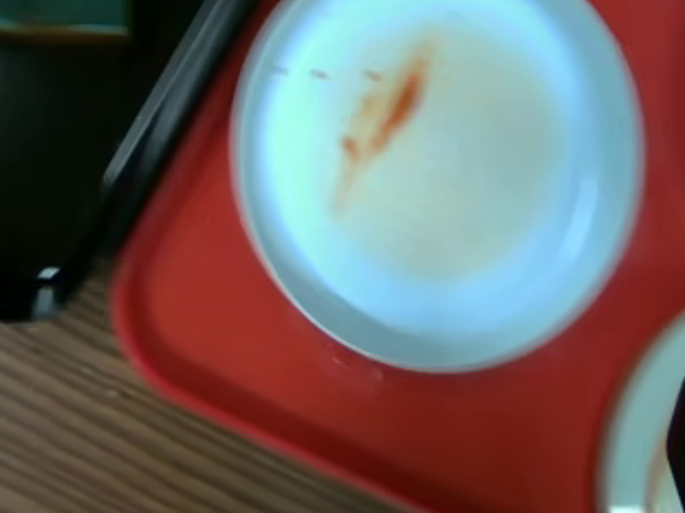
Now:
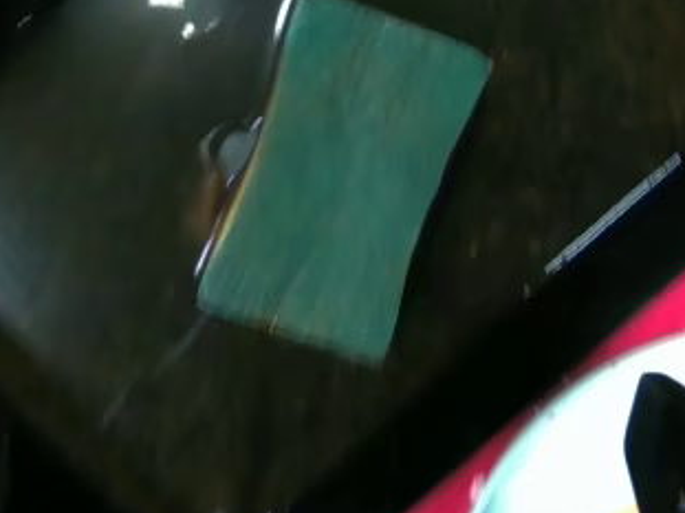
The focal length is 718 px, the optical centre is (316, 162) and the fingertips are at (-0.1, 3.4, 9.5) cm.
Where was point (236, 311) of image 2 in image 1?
[1, 20]
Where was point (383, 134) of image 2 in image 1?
out of view
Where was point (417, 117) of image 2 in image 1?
out of view
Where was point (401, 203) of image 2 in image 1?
out of view
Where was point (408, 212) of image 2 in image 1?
out of view
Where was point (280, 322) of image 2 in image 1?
[36, 24]
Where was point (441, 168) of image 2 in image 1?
out of view
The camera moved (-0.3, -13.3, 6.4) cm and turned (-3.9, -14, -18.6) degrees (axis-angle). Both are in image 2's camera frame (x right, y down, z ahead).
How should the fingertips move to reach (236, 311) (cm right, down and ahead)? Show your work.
In image 1: (1, 20)
Lens distortion: small
Without the rotation = (1, 20) rotated by (3.9, 14, 18.6) degrees = (252, -82)
Shift in y = -82 − 311 = -393 px
Pixels from centre = -82 − 162 = -244 px
Depth = (focal length × move down − pixels from centre × move ahead) / shift = (718 × (-13.3) − (-244) × 6.4) / (-393) = (-9549.4 − (-1561.6)) / (-393) = -7987.8 / (-393) = 20.3 cm
Right of the camera = (x − centre x) × depth / focal length = (236 − 316) × 20.3 / 718 = -2.3 cm
Down from the camera = (y − centre y) × depth / focal length = (311 − 162) × 20.3 / 718 = 4.2 cm
From the fingertips = (right, down, depth) − fingertips = (-2.3, 4.2, 20.3) − (-0.1, 3.4, 9.5) = (-2.2, 0.8, 10.8) cm
Would the fingertips close on that exact spot? no
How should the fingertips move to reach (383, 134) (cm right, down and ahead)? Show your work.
In image 1: out of view, so can't triangulate
Estimated depth ≈ 19.6 cm
Right of the camera = (x − centre x) × depth / focal length = (383 − 316) × 19.6 / 718 = 1.8 cm
Down from the camera = (y − centre y) × depth / focal length = (134 − 162) × 19.6 / 718 = -0.8 cm
From the fingertips = (right, down, depth) − fingertips = (1.8, -0.8, 19.6) − (-0.1, 3.4, 9.5) = (1.9, -4.2, 10.1) cm
Would the fingertips close on that exact spot? no
